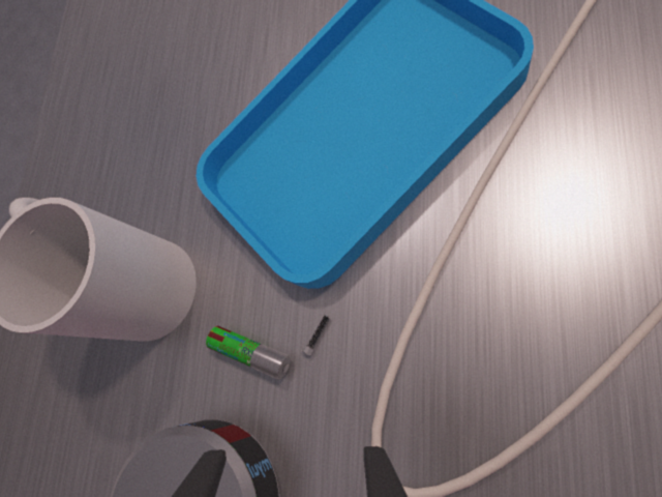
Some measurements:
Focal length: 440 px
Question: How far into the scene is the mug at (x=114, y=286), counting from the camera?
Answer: 8.8 inches

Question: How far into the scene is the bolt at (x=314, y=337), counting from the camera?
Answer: 9.9 inches

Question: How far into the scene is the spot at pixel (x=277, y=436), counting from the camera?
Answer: 9.8 inches

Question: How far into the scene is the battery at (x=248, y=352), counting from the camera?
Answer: 9.8 inches

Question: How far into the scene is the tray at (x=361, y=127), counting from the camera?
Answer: 10.9 inches

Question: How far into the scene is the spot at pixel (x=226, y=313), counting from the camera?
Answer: 10.9 inches

